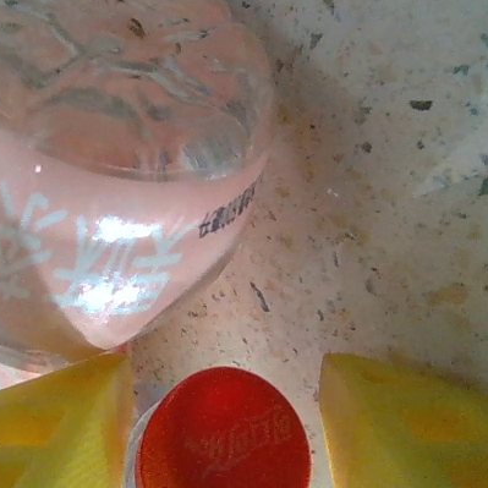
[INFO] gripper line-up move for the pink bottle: 2.3 cm left; 5.4 cm up.
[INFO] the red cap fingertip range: 1.6 cm.
